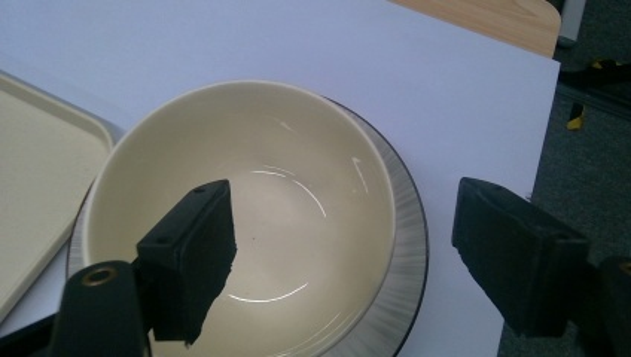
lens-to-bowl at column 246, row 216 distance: 194 millimetres.
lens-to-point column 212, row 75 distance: 239 millimetres.
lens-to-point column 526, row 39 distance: 288 millimetres.
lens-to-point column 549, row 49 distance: 286 millimetres.
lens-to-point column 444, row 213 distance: 208 millimetres.
